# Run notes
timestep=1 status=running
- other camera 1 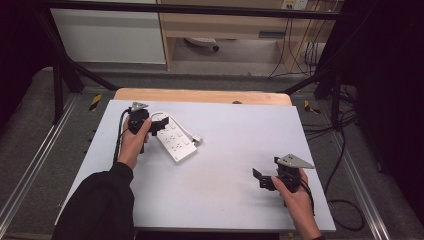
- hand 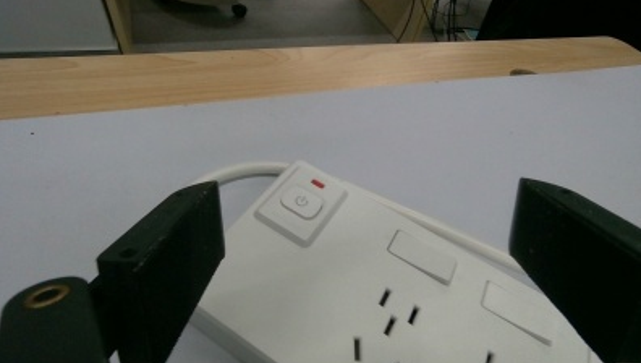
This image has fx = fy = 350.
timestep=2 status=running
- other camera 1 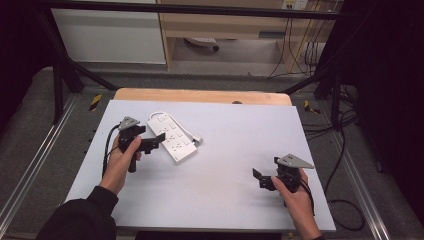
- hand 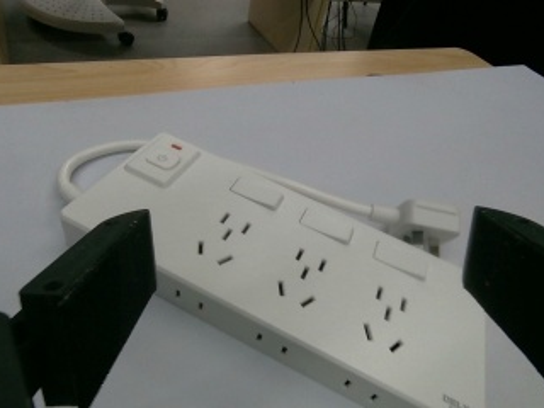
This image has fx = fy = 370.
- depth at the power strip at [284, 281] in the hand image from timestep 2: 17.9 centimetres
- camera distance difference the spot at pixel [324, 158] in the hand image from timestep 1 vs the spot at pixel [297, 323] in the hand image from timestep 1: 9.1 centimetres
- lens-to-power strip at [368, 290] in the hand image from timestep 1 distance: 14.1 centimetres
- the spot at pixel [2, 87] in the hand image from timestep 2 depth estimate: 30.7 centimetres
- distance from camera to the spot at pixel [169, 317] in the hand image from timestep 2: 18.1 centimetres
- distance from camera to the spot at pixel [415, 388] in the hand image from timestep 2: 15.5 centimetres
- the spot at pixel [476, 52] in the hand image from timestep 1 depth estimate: 39.4 centimetres
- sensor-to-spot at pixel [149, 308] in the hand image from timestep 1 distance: 6.5 centimetres
